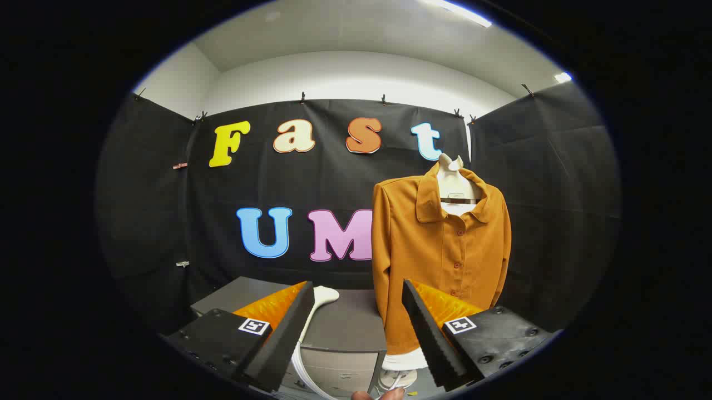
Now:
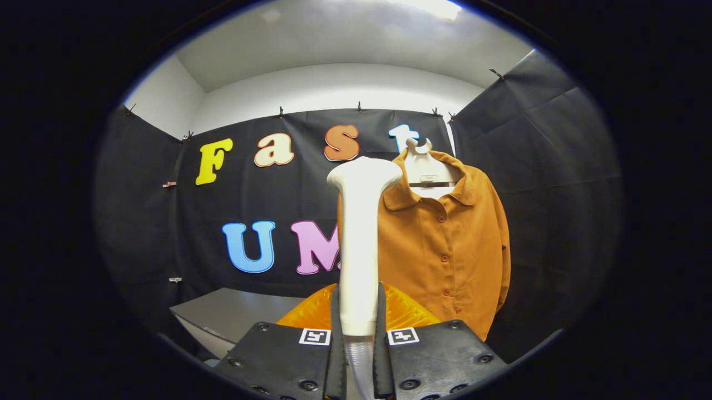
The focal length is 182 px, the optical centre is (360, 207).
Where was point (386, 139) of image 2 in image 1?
[408, 136]
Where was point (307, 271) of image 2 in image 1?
[320, 258]
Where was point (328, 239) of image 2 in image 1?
[343, 229]
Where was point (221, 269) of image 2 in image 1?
[232, 253]
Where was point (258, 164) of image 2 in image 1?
[277, 150]
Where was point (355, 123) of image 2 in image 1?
[378, 116]
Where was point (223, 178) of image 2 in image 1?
[239, 161]
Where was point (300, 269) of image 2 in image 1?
[314, 256]
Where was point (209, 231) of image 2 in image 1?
[222, 215]
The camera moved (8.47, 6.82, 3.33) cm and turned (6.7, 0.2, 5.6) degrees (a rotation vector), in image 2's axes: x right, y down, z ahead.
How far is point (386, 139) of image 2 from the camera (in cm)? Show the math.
Same point in image 1: (408, 136)
Lens distortion: too large to triangulate
Depth by eye ≈ 101.9 cm
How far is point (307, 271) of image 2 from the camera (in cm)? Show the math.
Same point in image 1: (320, 258)
Lens distortion: too large to triangulate
Depth by eye ≈ 83.9 cm
